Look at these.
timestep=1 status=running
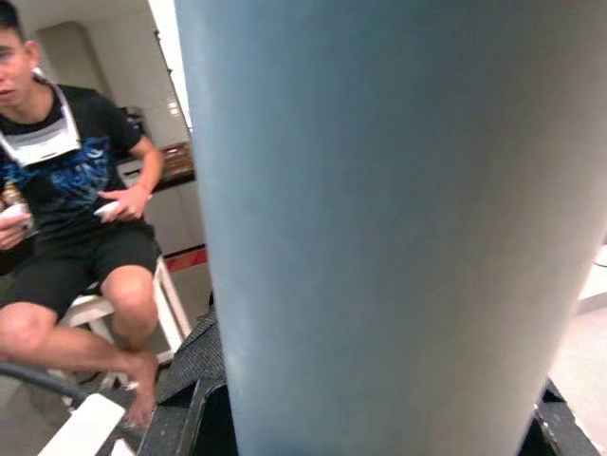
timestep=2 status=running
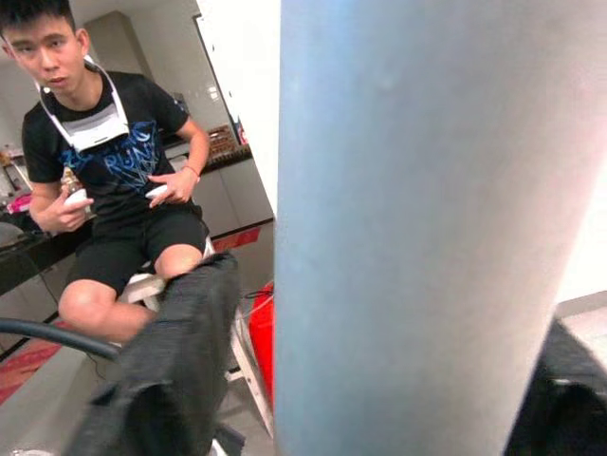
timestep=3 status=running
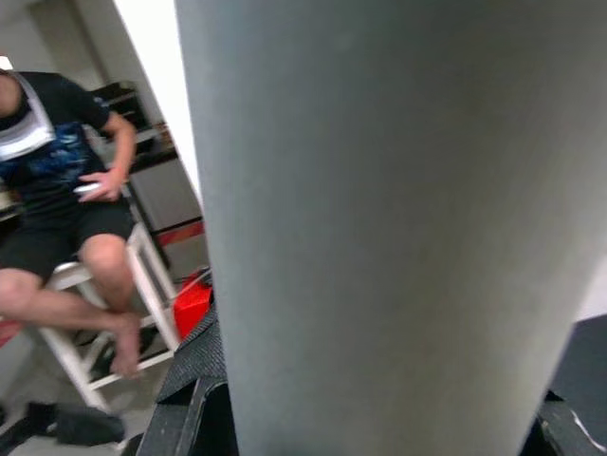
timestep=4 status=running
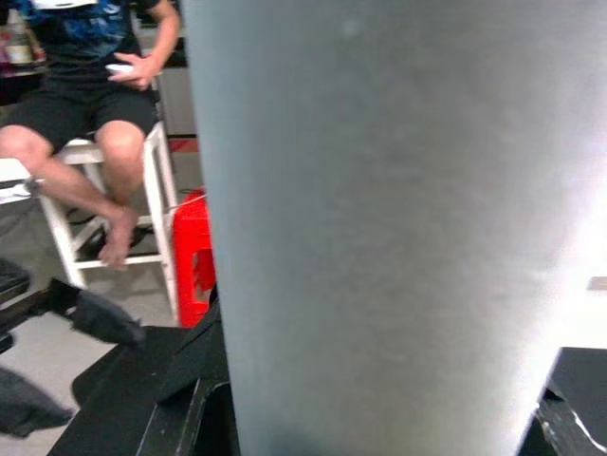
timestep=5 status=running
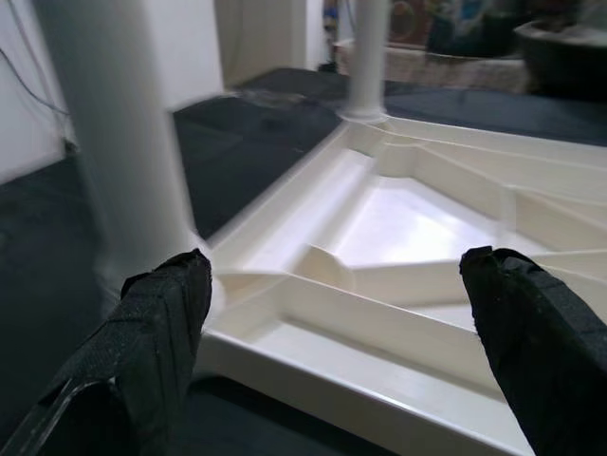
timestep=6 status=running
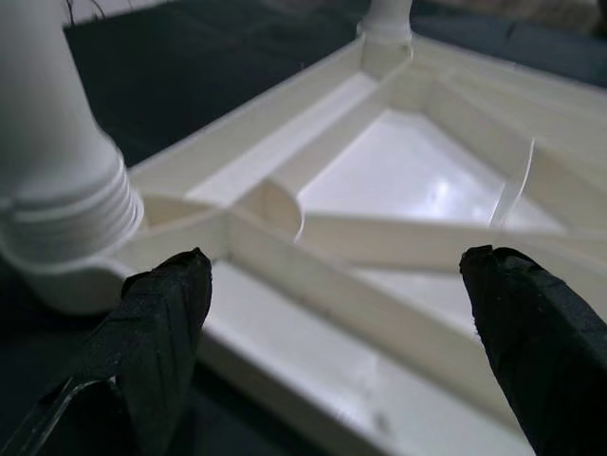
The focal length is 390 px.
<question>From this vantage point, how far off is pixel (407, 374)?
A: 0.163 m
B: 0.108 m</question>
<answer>A</answer>
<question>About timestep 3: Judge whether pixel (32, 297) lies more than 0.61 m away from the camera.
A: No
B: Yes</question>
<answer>B</answer>
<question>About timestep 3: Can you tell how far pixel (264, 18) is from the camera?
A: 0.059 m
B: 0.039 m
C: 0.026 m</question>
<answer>B</answer>
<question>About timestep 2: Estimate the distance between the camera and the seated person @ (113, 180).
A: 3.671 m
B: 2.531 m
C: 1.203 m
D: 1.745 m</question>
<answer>C</answer>
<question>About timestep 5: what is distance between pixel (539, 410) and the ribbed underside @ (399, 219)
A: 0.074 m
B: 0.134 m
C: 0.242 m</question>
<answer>C</answer>
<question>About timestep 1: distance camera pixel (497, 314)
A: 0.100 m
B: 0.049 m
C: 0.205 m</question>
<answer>B</answer>
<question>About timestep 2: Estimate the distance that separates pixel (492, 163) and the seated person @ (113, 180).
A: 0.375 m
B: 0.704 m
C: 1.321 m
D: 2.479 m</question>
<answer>C</answer>
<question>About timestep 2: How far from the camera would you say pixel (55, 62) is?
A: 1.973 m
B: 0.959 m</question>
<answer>B</answer>
